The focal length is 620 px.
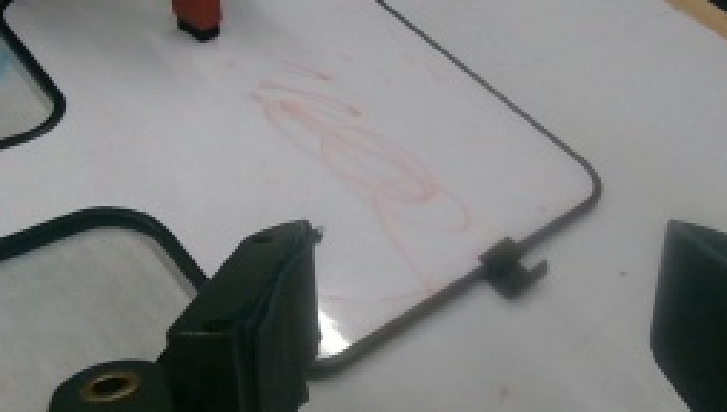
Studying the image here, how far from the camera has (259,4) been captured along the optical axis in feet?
0.967

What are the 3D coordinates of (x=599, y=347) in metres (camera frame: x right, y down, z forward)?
(0.077, 0.046, 0.191)

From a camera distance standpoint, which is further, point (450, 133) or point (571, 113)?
point (571, 113)

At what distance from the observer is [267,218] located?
0.203 metres

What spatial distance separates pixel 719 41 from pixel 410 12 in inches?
8.09

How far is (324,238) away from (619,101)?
0.183 metres

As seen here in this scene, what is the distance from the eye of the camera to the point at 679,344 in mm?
88

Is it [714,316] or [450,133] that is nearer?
[714,316]

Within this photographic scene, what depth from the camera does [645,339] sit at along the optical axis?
0.646 feet

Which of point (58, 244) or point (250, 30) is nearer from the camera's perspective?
point (58, 244)

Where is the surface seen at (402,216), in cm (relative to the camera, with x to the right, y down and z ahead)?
(1.4, 0.4, 21.3)

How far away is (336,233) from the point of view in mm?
204

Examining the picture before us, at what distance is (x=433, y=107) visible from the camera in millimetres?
263

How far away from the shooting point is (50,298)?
174 mm

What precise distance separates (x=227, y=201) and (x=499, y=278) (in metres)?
0.092

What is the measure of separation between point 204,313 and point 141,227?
0.412 feet

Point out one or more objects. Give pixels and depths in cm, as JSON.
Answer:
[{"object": "black clip", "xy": [510, 267], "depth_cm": 20.4}, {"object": "scribble", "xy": [367, 164], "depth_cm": 23.0}]

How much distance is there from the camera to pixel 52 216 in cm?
19.1
